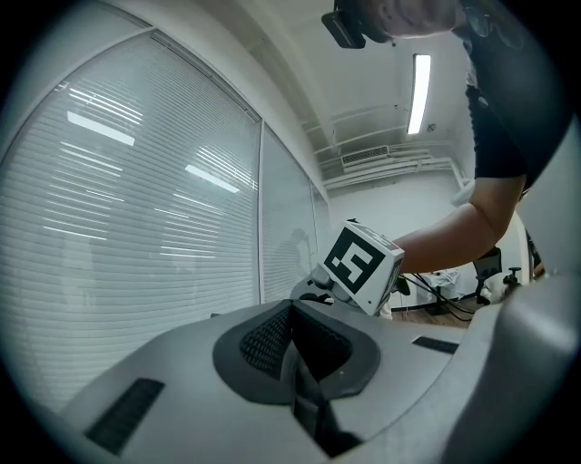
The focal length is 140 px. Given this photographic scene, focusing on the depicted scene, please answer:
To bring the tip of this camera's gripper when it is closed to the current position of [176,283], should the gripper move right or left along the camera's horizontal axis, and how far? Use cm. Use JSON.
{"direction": "left", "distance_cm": 38.8}

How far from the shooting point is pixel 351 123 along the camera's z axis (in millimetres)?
1842

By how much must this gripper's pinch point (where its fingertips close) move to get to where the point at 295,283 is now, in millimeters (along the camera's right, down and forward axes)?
(30, 350, 951)

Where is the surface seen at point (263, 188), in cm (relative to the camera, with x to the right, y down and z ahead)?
(-18.1, -29.6, 88.1)

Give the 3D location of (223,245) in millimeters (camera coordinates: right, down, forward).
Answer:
(-293, 53, 563)

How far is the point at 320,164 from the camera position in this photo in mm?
2636

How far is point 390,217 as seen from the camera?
2.40m

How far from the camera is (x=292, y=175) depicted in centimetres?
138.2

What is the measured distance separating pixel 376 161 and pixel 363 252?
2.92m

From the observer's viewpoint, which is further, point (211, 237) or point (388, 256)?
point (211, 237)

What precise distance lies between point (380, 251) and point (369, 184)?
3237 millimetres

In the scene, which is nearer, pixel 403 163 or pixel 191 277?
pixel 191 277

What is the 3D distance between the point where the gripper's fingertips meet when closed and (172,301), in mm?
484

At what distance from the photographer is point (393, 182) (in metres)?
2.46

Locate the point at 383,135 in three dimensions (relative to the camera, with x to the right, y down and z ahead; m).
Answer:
(1.735, -1.835, 1.949)

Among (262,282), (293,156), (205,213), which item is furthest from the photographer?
(293,156)

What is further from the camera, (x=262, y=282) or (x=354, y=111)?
(x=354, y=111)

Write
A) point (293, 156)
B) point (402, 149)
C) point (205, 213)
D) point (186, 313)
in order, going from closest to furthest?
point (186, 313), point (205, 213), point (293, 156), point (402, 149)

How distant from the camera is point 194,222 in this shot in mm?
459

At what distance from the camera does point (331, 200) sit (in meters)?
2.94

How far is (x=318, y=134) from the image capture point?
215.3 centimetres

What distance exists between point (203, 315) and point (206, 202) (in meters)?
0.45

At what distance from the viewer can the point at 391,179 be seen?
248.0cm

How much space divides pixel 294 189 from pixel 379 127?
2138 mm

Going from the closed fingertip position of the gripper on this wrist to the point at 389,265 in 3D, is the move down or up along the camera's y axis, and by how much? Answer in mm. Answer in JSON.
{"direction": "up", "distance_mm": 25}

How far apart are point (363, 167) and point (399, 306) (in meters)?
2.89

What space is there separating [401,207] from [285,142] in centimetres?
257.1
